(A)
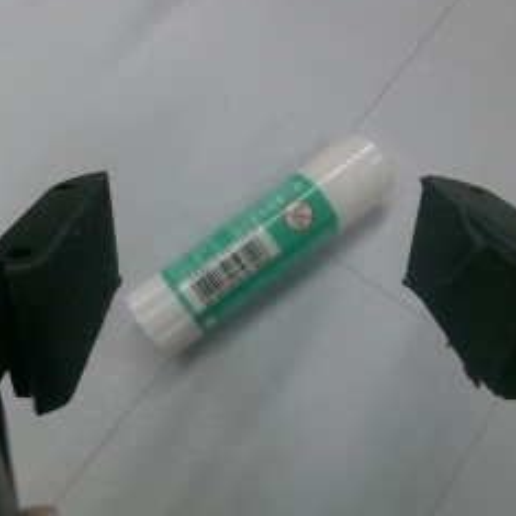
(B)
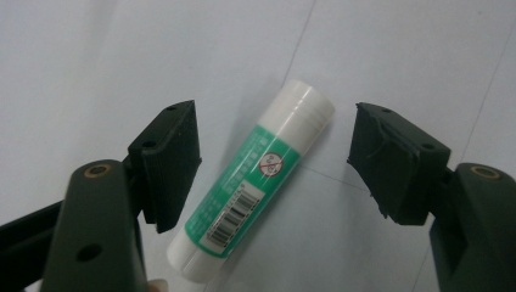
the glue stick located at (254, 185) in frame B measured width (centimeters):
2.4
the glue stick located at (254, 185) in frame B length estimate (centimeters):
9.5
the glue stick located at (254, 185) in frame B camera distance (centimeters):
10.9
